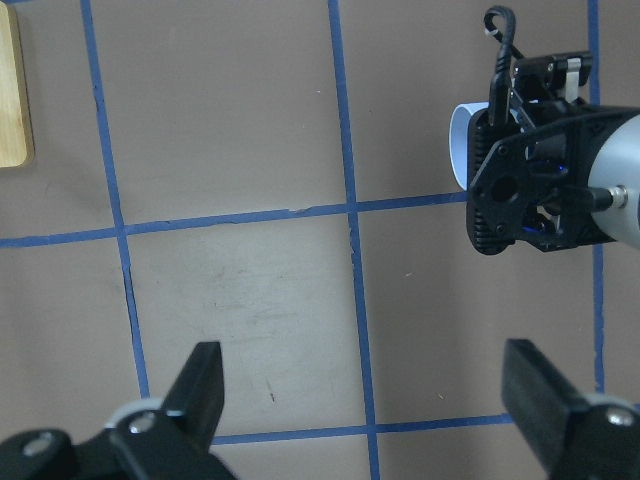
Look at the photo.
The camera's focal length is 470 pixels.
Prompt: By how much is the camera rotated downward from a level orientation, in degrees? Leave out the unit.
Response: 81

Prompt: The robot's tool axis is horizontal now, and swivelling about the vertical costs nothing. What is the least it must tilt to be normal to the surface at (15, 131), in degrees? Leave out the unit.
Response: 89

